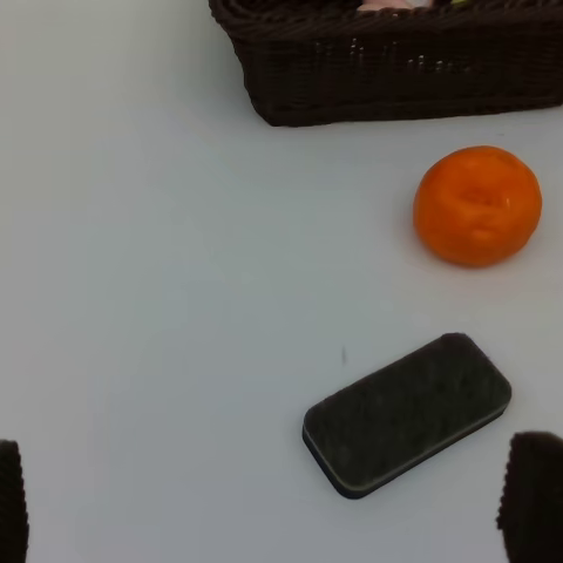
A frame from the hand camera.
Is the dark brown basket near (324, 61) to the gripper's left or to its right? right
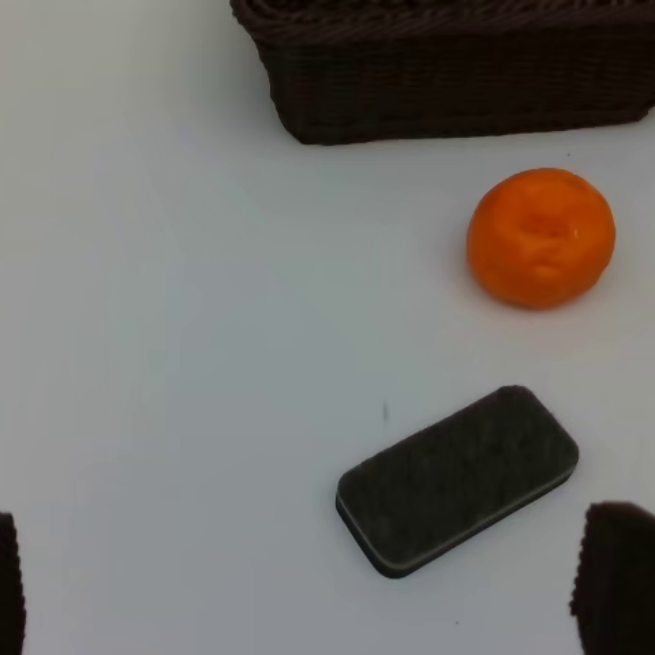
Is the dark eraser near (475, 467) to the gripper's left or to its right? right
